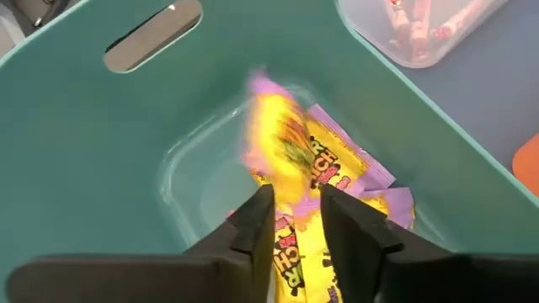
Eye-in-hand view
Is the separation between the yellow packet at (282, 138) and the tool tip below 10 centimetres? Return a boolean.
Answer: true
